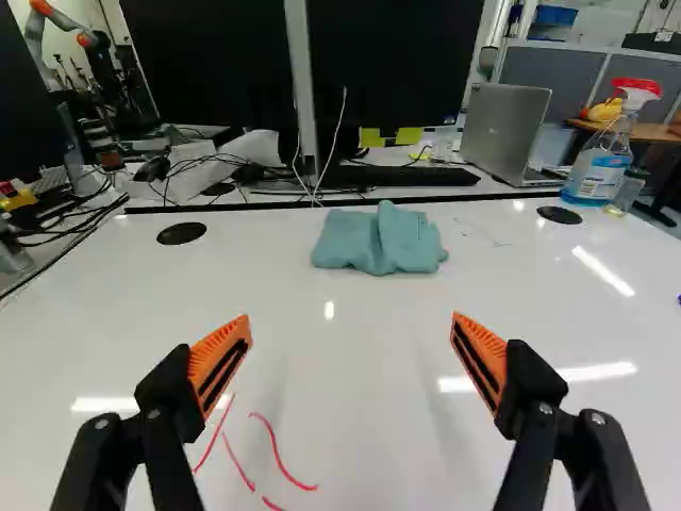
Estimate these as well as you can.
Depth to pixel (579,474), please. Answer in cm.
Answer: 9.8cm
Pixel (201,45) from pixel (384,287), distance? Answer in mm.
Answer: 570mm
